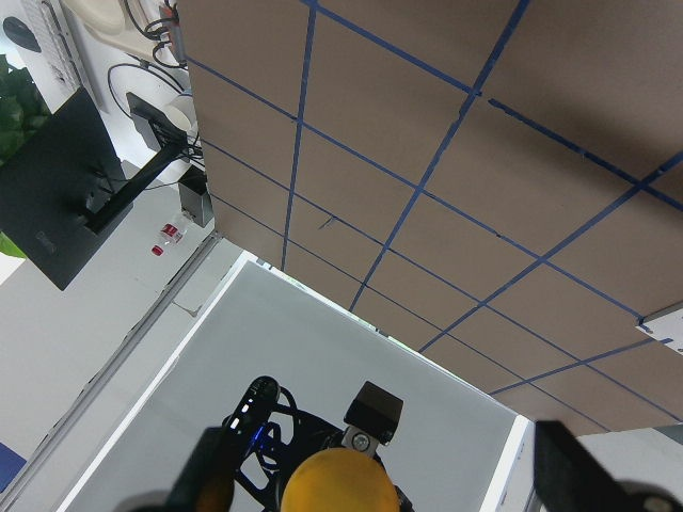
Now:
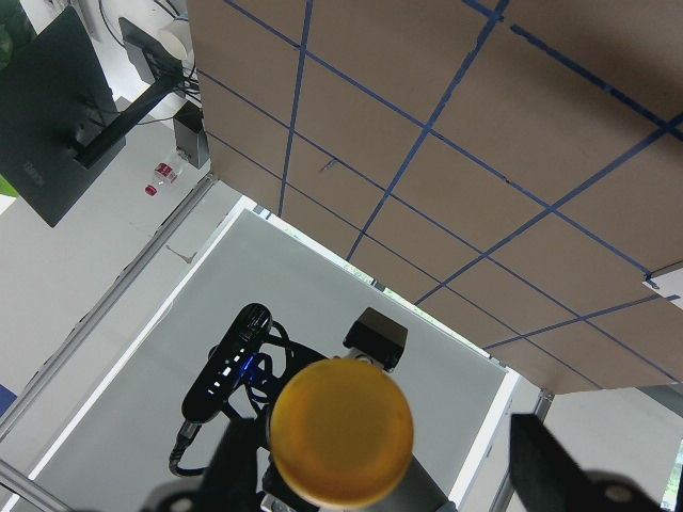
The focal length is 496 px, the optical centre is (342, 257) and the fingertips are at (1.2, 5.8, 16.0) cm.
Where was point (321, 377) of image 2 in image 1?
[322, 469]
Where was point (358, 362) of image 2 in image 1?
[354, 444]
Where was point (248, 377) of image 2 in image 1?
[258, 445]
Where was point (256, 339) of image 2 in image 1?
[265, 409]
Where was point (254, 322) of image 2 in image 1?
[263, 393]
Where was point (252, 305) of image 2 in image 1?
[261, 378]
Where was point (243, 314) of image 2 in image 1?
[254, 386]
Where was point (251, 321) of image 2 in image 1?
[260, 393]
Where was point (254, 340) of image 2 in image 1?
[263, 410]
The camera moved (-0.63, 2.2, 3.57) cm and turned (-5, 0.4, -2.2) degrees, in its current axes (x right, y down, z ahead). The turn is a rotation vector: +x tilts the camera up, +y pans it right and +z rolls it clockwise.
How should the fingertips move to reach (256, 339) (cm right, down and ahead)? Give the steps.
Same point in image 1: (265, 409)
Lens distortion: small
Corrected for the turn = (265, 409) rotated by (5, -0.4, 2.2) degrees = (258, 360)
Disparity in y = 360 - 339 = 21 px
Pixels from centre = 360 - 257 = 103 px
Depth = (focal length * move down - pixels from centre * move ahead) / disparity = (496 * 2.2 - 103 * 3.57) / 21 = (1091.2 - 367.71) / 21 = 723.49 / 21 = 34.5 cm
Right of the camera = (x - centre x) * depth / focal length = (256 - 342) * 34.5 / 496 = -6.0 cm
Down from the camera = (y - centre y) * depth / focal length = (339 - 257) * 34.5 / 496 = 5.7 cm
Offset = (right, down, depth) - fingertips = (-6.0, 5.7, 34.5) - (1.2, 5.8, 16.0) = (-7.2, -0.1, 18.5) cm
If I closed now, would that point be between the fingertips? no
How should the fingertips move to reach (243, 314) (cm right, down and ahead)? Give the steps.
Same point in image 1: (254, 386)
Lens distortion: small
Corrected for the turn = (254, 386) rotated by (5, -0.4, 2.2) degrees = (248, 337)
Disparity in y = 337 - 314 = 23 px
Pixels from centre = 337 - 257 = 80 px
Depth = (focal length * move down - pixels from centre * move ahead) / disparity = (496 * 2.2 - 80 * 3.57) / 23 = (1091.2 - 285.6) / 23 = 805.6 / 23 = 35.0 cm
Right of the camera = (x - centre x) * depth / focal length = (243 - 342) * 35.0 / 496 = -7.0 cm
Down from the camera = (y - centre y) * depth / focal length = (314 - 257) * 35.0 / 496 = 4.0 cm
Offset = (right, down, depth) - fingertips = (-7.0, 4.0, 35.0) - (1.2, 5.8, 16.0) = (-8.2, -1.8, 19.0) cm
If I closed now, would that point be between the fingertips? no
